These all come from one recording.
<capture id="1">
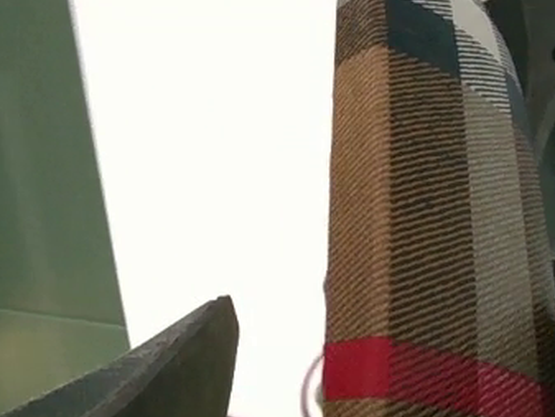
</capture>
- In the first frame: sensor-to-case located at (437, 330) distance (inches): 4.0
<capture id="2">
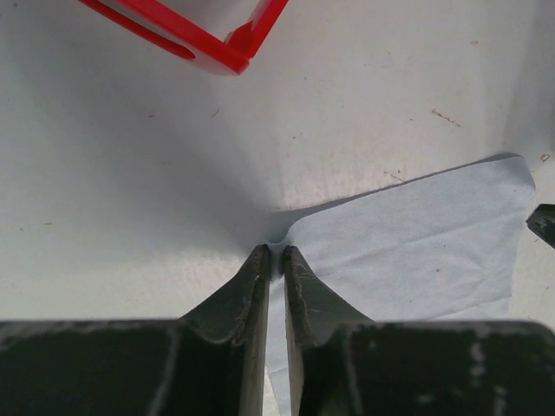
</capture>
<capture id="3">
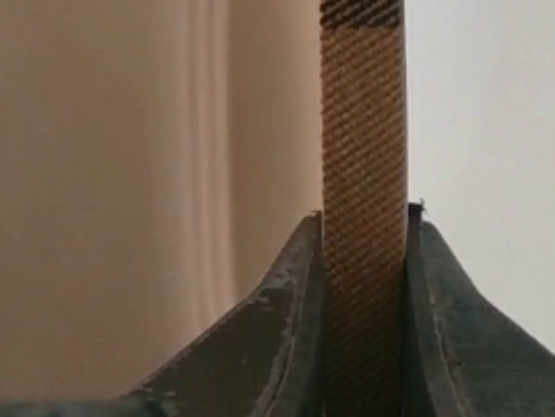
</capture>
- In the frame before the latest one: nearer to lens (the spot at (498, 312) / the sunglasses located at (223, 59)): sunglasses located at (223, 59)
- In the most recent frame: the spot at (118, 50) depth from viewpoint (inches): 6.8
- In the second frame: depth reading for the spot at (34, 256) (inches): 5.2
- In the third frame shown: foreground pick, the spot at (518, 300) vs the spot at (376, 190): spot at (376, 190)
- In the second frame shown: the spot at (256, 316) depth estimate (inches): 3.2
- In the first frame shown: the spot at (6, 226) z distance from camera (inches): 63.1
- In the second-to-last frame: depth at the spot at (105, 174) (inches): 4.9
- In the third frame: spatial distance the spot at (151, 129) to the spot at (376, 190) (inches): 2.9
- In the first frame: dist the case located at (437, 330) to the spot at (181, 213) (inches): 34.8
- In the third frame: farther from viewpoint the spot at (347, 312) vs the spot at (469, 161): spot at (469, 161)
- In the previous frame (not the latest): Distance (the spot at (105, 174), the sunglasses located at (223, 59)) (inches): 2.8
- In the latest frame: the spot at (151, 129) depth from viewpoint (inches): 6.8
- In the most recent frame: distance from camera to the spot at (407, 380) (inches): 4.0
